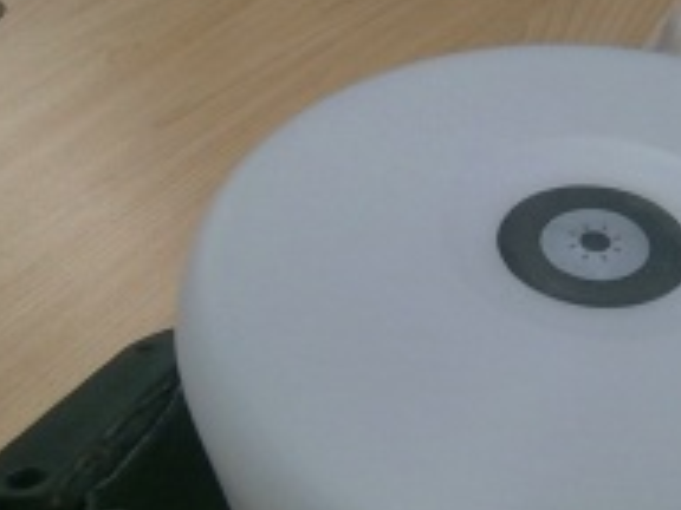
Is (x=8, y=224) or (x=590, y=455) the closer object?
(x=590, y=455)

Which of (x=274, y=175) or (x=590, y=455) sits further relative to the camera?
(x=274, y=175)

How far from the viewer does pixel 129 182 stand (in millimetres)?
301

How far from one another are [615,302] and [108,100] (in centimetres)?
31.6

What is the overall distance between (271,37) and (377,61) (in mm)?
56

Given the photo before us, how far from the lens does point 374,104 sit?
83mm

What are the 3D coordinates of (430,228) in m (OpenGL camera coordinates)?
(0.008, 0.002, -0.067)

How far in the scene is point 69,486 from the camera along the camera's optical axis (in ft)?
0.221

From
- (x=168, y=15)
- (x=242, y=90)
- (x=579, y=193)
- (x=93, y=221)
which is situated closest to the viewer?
(x=579, y=193)

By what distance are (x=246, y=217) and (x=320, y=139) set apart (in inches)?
0.51

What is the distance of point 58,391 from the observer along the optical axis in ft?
0.751

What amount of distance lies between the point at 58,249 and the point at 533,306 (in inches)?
9.50

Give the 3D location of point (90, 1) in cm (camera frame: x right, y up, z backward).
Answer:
(-12.0, 12.5, -42.3)

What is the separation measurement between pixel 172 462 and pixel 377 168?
0.035 meters

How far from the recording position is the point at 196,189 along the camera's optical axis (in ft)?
0.964

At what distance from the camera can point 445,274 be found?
0.063m

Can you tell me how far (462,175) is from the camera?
0.073m

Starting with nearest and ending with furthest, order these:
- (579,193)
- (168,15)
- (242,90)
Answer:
(579,193)
(242,90)
(168,15)

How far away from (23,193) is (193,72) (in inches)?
3.75

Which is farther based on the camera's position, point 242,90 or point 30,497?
point 242,90

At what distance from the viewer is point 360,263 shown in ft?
0.212

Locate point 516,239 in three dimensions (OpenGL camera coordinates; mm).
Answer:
(15, 1, -66)

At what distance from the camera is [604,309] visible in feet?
0.190
